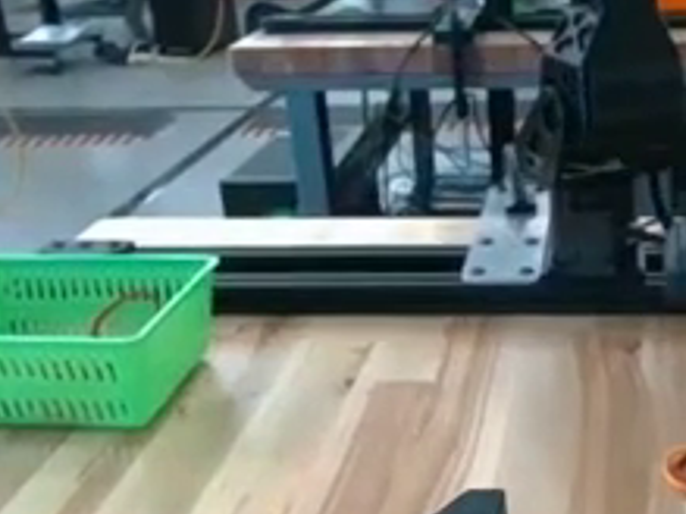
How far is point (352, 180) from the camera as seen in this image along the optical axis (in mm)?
2024

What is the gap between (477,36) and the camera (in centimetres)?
163.3

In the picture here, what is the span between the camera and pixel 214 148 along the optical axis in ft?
14.099

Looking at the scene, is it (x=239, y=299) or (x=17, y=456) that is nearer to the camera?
(x=17, y=456)

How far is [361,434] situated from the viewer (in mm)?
522

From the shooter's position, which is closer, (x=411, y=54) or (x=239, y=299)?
(x=239, y=299)

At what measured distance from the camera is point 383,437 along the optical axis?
1.691 ft

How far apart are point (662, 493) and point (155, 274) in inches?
12.90

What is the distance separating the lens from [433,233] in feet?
2.592

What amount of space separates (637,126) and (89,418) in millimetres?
332

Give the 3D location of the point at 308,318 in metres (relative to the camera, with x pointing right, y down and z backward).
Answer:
(-0.019, 0.039, -0.665)

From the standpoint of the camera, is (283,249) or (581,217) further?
(283,249)

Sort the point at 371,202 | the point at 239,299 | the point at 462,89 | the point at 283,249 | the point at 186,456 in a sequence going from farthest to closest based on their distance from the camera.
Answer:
the point at 371,202 → the point at 462,89 → the point at 283,249 → the point at 239,299 → the point at 186,456

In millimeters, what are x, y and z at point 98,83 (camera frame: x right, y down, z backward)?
(-1166, -852, -5649)

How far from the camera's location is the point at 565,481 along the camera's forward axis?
456 mm

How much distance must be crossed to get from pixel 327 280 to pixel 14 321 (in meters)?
0.182

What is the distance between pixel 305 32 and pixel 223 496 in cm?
138.0

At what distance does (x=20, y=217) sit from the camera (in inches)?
148.68

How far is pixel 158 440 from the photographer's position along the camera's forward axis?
1.778 feet

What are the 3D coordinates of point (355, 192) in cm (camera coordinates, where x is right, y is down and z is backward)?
(3.3, -12.2, -204.4)

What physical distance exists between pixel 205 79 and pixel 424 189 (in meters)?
3.071

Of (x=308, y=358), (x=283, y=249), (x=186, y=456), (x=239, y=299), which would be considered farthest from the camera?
(x=283, y=249)

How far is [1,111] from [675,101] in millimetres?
4976
